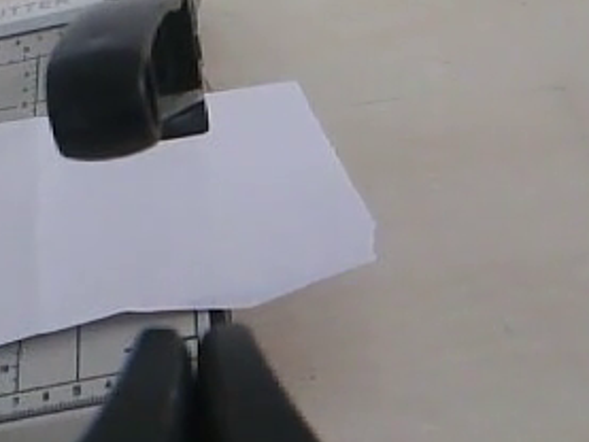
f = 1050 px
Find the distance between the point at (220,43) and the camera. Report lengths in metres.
About 0.498 metres.
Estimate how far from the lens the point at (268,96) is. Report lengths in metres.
About 0.414 metres.
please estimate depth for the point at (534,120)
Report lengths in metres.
About 0.435 metres.
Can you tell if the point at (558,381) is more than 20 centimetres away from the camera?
Yes.
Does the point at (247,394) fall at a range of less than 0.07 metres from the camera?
No.
